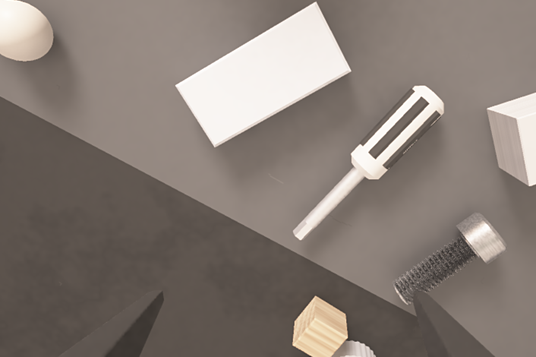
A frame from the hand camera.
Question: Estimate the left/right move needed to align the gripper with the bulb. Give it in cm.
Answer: left by 12.0

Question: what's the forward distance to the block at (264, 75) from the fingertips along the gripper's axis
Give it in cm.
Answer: 9.1

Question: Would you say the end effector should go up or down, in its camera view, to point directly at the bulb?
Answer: up

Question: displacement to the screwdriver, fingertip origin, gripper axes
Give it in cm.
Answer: right by 3.9 / up by 1.8 / forward by 8.8

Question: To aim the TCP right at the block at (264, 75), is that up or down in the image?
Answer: up

